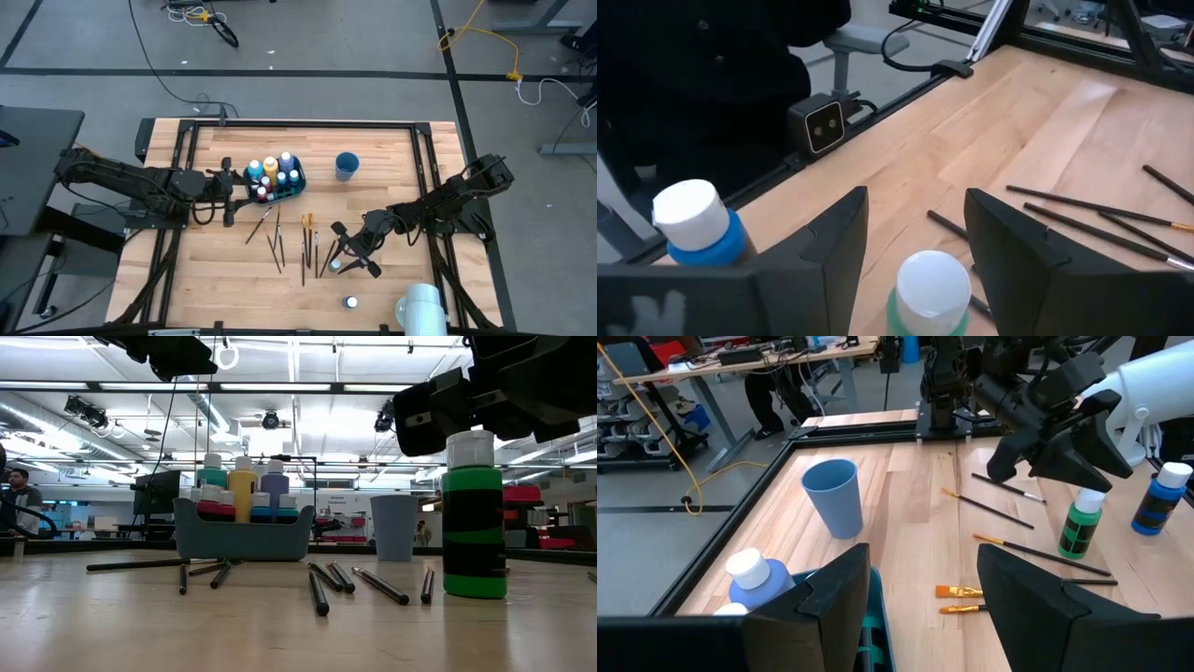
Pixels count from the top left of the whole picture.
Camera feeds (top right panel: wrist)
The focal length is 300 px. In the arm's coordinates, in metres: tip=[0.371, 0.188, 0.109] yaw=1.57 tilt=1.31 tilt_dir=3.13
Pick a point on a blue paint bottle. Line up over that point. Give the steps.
Blue paint bottle: pixel (698, 227)
Going straight down, the gripper lands at: (917, 252)
Error right in the image ≈ -0.088 m
Error up in the image ≈ 0.006 m
Image right, in the arm's axes = (cos(yaw), sin(yaw)) = (cos(1.57), sin(1.57)) = (0.001, 1.000)
Image up, in the arm's axes = (-sin(yaw), cos(yaw)) = (-1.000, 0.001)
Move = error right · image right + error up · image up = -0.088 · (0.001, 1.000) + 0.006 · (-1.000, 0.001) = (-0.006, -0.088) m
Target = tip + move = (0.371, 0.188) + (-0.006, -0.088) = (0.365, 0.100) m
Length of the move = √((-0.006)² + (-0.088)²) = 0.088 m
Lined up before the move (within 0.02 m)? 0.088 ≥ 0.02, so no
